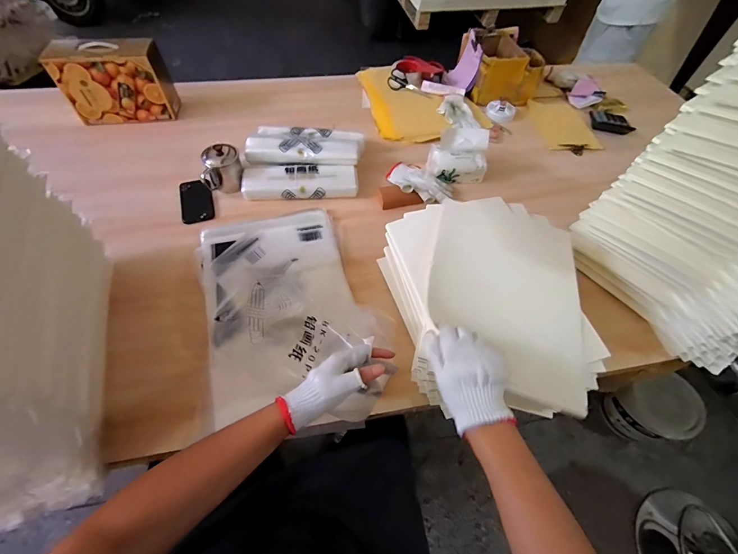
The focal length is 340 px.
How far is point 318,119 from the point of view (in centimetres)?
104.7

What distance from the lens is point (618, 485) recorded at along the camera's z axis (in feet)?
3.993

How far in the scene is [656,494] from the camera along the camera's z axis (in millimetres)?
1262

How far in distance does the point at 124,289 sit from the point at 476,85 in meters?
1.138

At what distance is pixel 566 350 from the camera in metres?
0.528

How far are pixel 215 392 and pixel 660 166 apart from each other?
2.824 ft

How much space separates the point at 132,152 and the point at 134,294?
0.504m

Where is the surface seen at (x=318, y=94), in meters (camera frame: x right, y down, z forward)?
(-0.171, -0.614, 1.134)

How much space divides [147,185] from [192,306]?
461 millimetres

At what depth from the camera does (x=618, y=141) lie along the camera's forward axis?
1045 mm

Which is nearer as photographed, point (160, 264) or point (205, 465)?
point (205, 465)

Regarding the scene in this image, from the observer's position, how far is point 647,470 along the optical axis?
120.3cm

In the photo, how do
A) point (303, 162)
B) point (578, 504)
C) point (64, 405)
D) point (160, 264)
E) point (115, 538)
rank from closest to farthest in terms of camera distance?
point (115, 538)
point (64, 405)
point (160, 264)
point (303, 162)
point (578, 504)

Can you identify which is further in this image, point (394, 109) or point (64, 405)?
point (394, 109)

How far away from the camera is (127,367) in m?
0.606

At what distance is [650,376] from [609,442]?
32.8cm

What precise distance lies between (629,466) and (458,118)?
136.6 cm

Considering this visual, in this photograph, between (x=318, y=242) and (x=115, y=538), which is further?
(x=318, y=242)

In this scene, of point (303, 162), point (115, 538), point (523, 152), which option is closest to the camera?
point (115, 538)

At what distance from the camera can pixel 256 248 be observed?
71.0 centimetres

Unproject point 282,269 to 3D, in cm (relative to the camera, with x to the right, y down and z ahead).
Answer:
(-18.0, -1.5, 70.3)

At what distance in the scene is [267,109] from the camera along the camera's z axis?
1057 mm

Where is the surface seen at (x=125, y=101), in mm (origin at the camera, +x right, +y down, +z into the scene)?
(-682, -490, 944)
